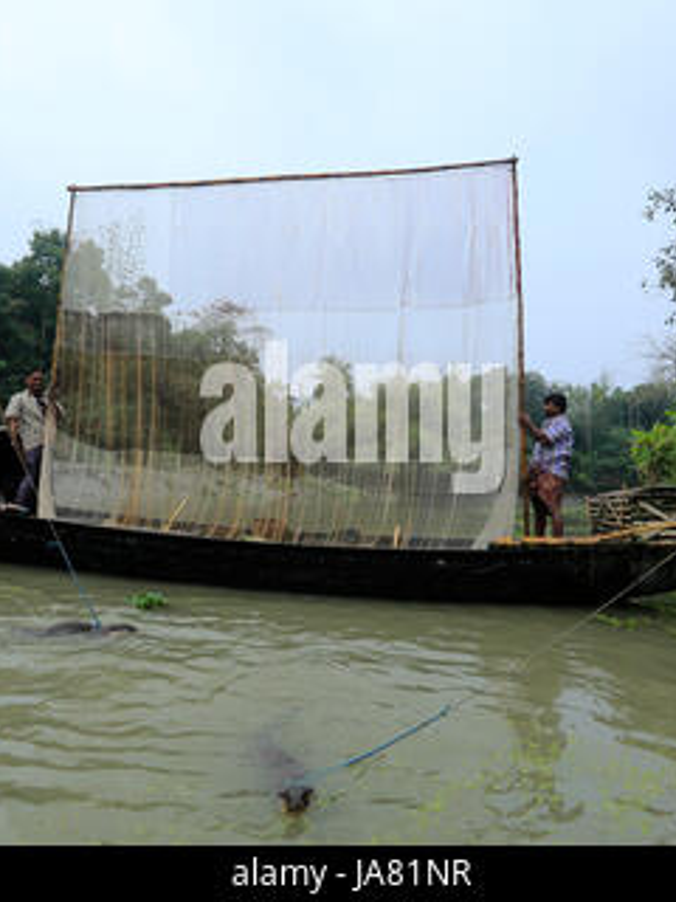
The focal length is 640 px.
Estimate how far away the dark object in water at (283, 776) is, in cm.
267.4
